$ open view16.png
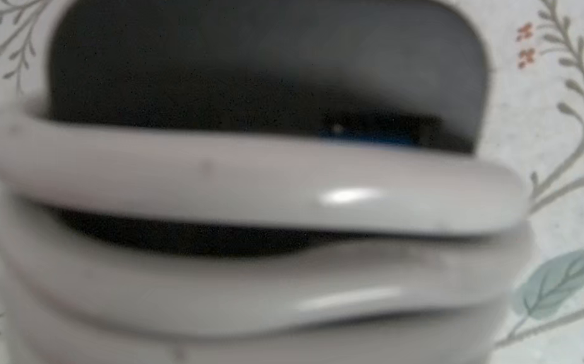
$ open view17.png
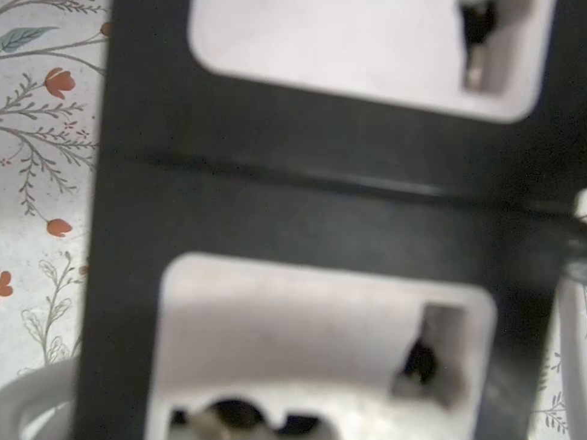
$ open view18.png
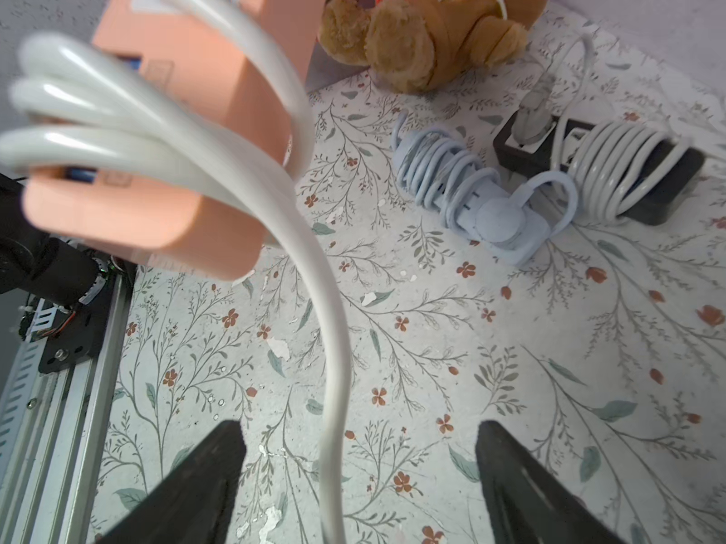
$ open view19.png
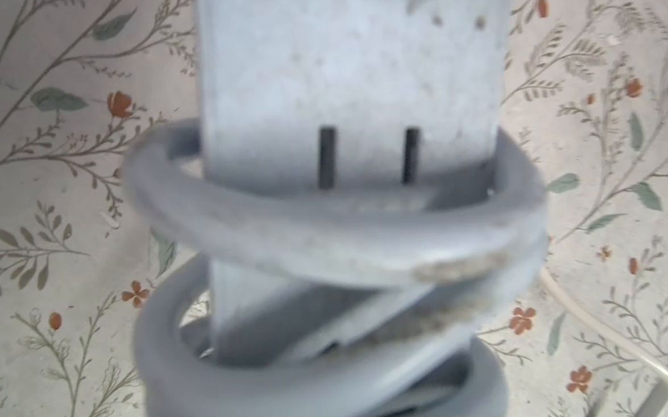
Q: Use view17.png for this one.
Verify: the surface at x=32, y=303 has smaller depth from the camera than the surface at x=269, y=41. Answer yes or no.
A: No.
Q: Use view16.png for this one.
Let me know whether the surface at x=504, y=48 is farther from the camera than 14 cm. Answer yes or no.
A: No.
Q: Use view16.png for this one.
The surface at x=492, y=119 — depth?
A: The camera is 9.6 cm from the surface at x=492, y=119.
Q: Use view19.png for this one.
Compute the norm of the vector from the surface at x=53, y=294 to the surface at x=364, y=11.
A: About 20.1 cm apart.
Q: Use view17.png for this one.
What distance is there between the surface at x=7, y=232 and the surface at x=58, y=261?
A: Straight line: 2.8 cm.
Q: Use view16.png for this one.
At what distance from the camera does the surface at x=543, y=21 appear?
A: About 9.0 cm from the camera.
